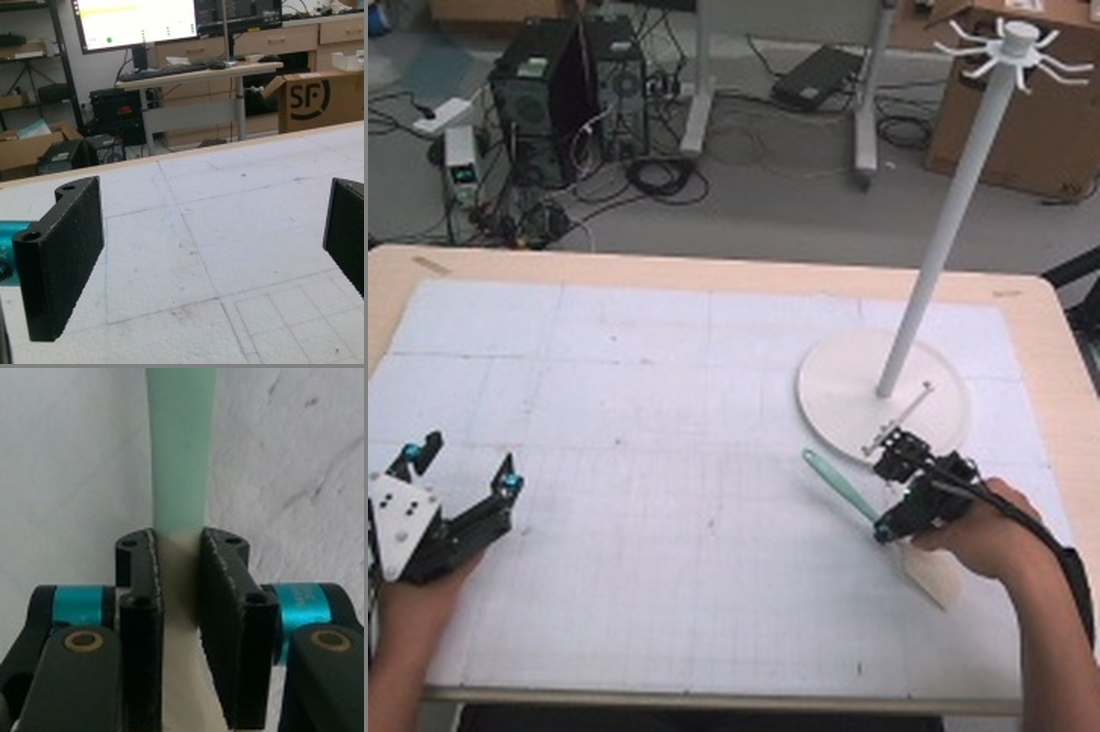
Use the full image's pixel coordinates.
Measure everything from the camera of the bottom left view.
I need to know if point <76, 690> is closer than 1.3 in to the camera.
No

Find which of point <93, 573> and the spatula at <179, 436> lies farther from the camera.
point <93, 573>

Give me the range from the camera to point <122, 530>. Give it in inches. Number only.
4.6

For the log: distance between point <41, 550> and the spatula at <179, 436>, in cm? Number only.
5.1

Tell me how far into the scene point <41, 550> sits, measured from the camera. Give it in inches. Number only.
4.7

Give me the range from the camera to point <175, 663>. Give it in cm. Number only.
10.4

